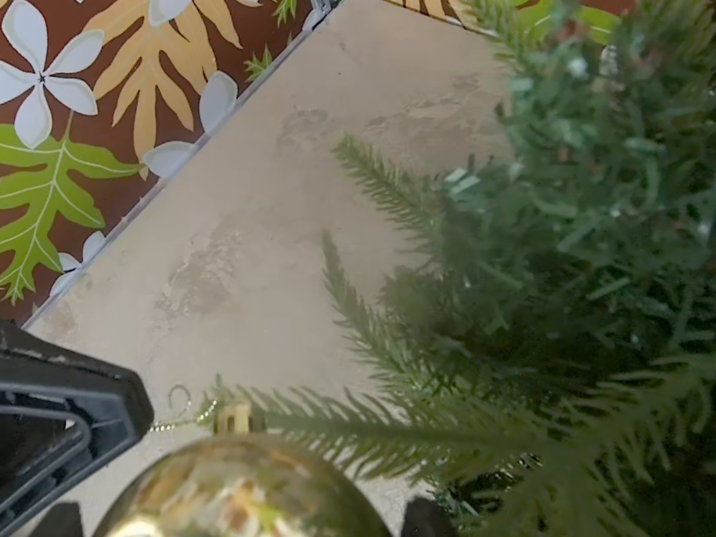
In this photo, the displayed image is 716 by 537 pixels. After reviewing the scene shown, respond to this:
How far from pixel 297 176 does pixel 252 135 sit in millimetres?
94

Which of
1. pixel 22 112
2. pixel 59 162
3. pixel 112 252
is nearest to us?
pixel 22 112

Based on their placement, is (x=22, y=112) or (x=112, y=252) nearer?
(x=22, y=112)

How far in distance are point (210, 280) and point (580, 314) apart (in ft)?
1.52

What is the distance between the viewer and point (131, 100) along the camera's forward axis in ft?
1.94

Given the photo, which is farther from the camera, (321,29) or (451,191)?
(321,29)

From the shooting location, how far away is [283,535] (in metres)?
0.08

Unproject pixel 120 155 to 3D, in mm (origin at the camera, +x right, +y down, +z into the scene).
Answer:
(-303, -134, 616)

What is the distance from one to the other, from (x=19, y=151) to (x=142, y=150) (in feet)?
0.53

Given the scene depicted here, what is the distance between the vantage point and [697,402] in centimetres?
13.1

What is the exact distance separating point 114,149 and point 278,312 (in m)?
0.30

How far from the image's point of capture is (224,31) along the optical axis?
25.45 inches

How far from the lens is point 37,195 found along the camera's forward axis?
553 millimetres

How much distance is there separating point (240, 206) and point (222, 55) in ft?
0.71

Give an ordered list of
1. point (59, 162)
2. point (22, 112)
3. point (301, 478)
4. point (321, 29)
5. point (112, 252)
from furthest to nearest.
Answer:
point (321, 29) → point (112, 252) → point (59, 162) → point (22, 112) → point (301, 478)

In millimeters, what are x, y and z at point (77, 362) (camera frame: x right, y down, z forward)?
(-73, 23, 125)

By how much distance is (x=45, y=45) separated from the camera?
47.7cm

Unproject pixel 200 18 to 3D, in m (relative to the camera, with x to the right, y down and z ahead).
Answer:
(-0.194, -0.288, 0.607)

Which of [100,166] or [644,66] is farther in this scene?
[100,166]

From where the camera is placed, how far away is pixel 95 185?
2.003 feet

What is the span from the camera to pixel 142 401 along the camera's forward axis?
0.12 m

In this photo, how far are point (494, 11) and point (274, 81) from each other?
548mm

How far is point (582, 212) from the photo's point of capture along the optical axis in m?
0.12
